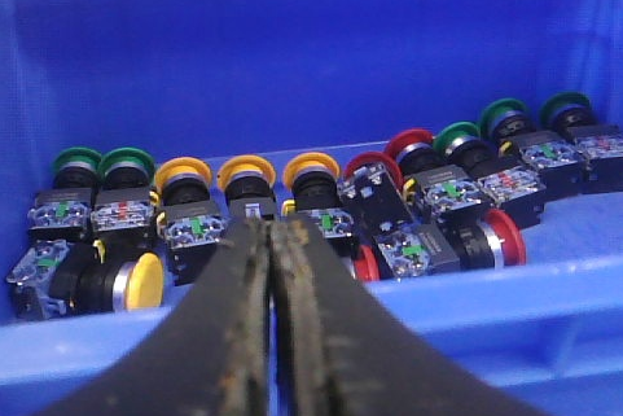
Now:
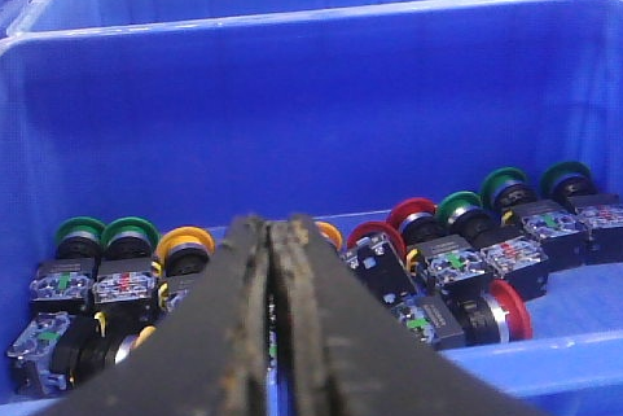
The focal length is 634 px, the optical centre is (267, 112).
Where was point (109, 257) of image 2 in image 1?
[107, 186]
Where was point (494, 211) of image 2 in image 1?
[492, 142]
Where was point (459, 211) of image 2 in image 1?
[457, 142]
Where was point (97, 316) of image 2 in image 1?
[96, 244]
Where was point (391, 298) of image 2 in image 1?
[388, 226]
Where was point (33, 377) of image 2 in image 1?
[33, 302]
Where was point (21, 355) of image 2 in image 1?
[20, 281]
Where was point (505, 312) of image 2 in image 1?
[501, 240]
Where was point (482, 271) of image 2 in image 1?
[478, 200]
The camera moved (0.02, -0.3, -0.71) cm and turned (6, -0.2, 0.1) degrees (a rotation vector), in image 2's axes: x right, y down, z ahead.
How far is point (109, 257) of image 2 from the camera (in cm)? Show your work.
In image 1: (107, 186)
Lens distortion: small
With the camera's turn undone = (107, 186) rotated by (-6, 0.2, -0.1) degrees = (107, 255)
Shift in x = 107 - 109 = -2 px, too small to triangulate
Depth by eye ≈ 40.9 cm
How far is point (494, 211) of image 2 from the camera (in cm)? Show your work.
In image 1: (492, 142)
Lens distortion: small
With the camera's turn undone = (492, 142) rotated by (-6, 0.2, -0.1) degrees = (497, 209)
Shift in x = 497 - 494 = 3 px, too small to triangulate
Depth by eye ≈ 45.7 cm
